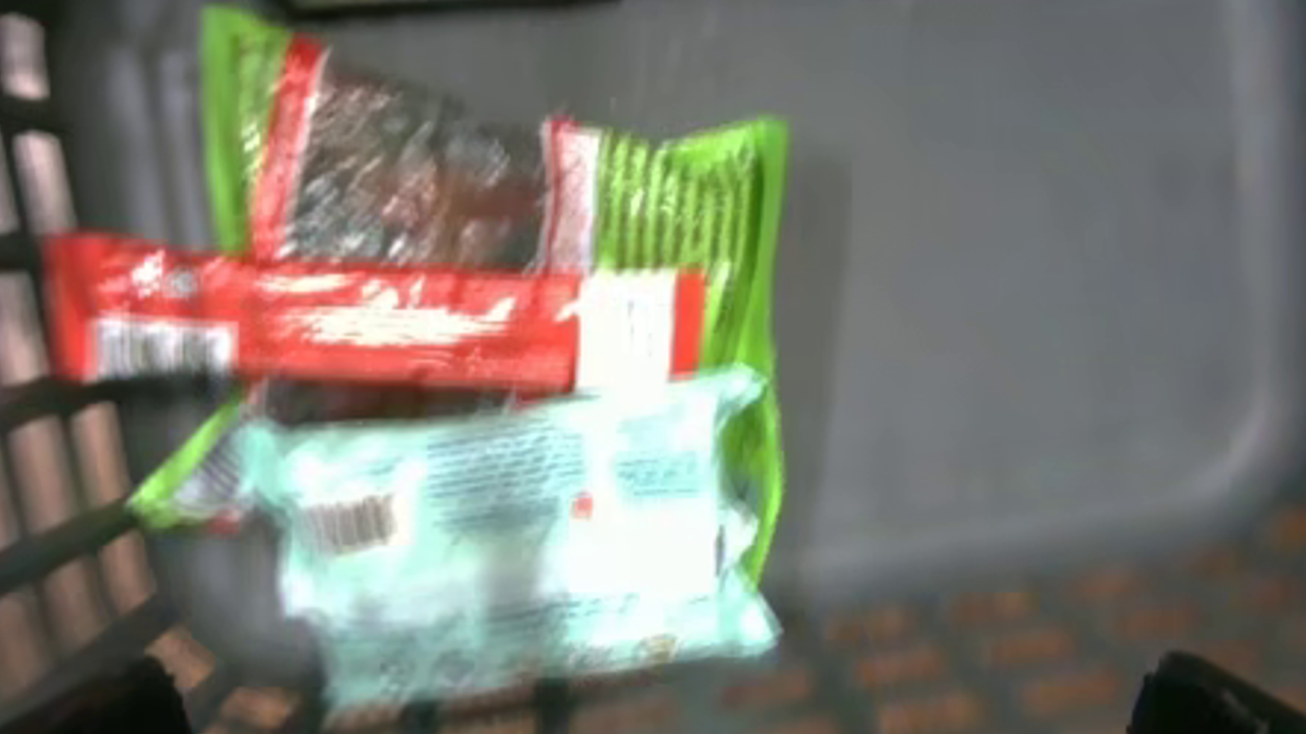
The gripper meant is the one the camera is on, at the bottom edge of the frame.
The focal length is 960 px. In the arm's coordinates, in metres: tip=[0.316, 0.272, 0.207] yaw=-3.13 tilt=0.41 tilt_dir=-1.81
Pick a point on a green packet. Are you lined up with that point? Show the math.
Green packet: at (517, 543)
Spot straight below the gripper: (599, 467)
Gap right in the image ≈ -0.020 m
Gap up in the image ≈ -0.020 m
Image right, in the arm's axes = (cos(yaw), sin(yaw)) = (cos(-3.13), sin(-3.13)) = (-1.000, -0.012)
Image up, in the arm's axes = (-sin(yaw), cos(yaw)) = (0.012, -1.000)
Move = gap right × image right + gap up × image up = -0.020 × (-1.000, -0.012) + (-0.020) × (0.012, -1.000) = (0.020, 0.020) m
Target = tip + move = (0.316, 0.272) + (0.020, 0.020) = (0.336, 0.292) m
Length of the move = √(0.020² + 0.020²) = 0.028 m
Lined up (within 0.02 m)? 0.028 ≥ 0.02, so no
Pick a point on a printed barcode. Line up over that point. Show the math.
Printed barcode: at (142, 349)
Spot straight below the gripper: (599, 467)
Gap right in the image ≈ -0.109 m
Gap up in the image ≈ 0.028 m
Image right, in the arm's axes = (cos(yaw), sin(yaw)) = (cos(-3.13), sin(-3.13)) = (-1.000, -0.012)
Image up, in the arm's axes = (-sin(yaw), cos(yaw)) = (0.012, -1.000)
Move = gap right × image right + gap up × image up = -0.109 × (-1.000, -0.012) + 0.028 × (0.012, -1.000) = (0.109, -0.027) m
Target = tip + move = (0.316, 0.272) + (0.109, -0.027) = (0.425, 0.245) m
Length of the move = √(0.109² + (-0.027)²) = 0.112 m
Lined up before the move (within 0.02 m)? 0.112 ≥ 0.02, so no
